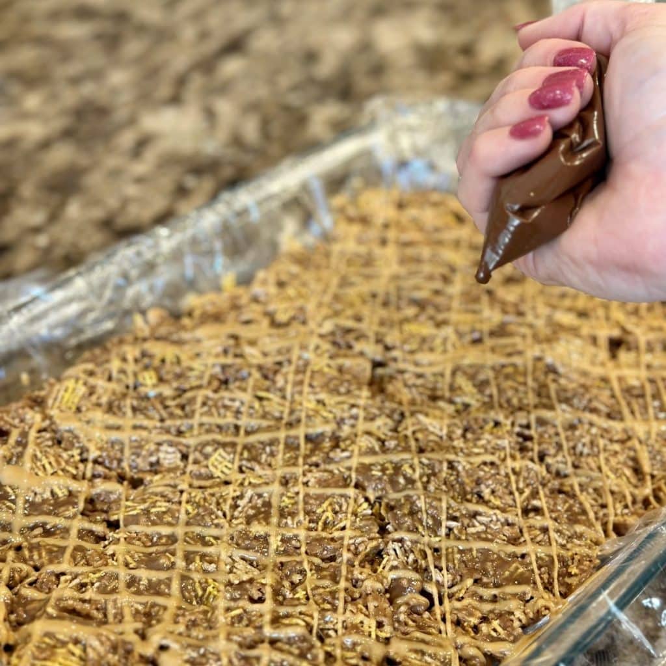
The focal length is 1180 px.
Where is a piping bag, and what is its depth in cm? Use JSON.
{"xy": [548, 187], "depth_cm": 43.3}
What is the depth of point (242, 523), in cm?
48.0
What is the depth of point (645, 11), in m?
0.46
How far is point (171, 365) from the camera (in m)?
0.56
